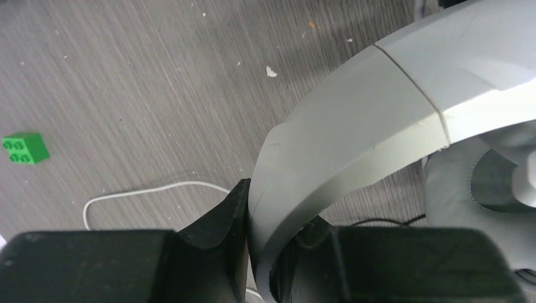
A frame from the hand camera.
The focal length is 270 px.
In the left-right direction, how far is the green brick from the fingers? 26.9 centimetres left
If the hand keeps moving straight where it points, how far until the fingertips are level with the green brick? 11.7 centimetres
